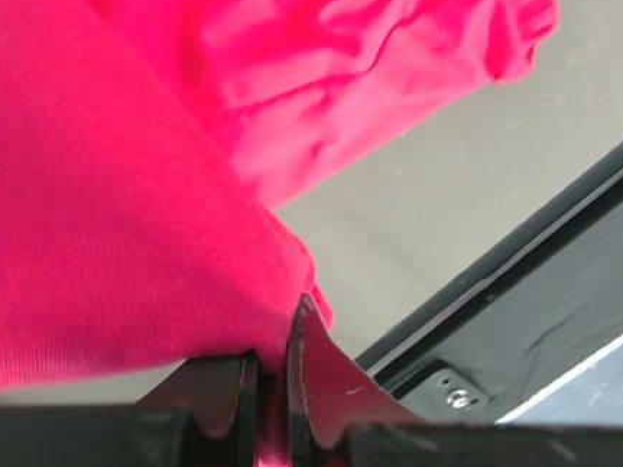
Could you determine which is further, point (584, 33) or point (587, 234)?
point (587, 234)

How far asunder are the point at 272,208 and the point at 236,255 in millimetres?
185

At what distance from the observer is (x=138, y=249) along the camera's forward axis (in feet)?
0.360

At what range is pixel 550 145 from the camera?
325 millimetres

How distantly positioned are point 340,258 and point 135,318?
0.233 metres

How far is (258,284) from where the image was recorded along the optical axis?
0.111 metres

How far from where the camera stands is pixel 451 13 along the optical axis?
0.794 ft

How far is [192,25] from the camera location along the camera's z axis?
0.222 m

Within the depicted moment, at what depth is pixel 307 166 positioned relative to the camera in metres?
0.277

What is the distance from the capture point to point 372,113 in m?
0.262

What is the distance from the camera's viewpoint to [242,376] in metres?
0.089

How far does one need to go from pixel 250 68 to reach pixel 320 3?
3.8 cm

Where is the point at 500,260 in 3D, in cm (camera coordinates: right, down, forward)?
(12.1, 1.8, 37.2)

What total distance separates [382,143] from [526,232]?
0.432 ft

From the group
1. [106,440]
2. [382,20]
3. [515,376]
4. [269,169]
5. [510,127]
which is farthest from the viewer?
[515,376]

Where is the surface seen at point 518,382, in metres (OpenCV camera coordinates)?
(0.156, 0.113, 0.438)

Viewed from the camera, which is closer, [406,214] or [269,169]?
[269,169]

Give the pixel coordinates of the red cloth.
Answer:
(120, 175)
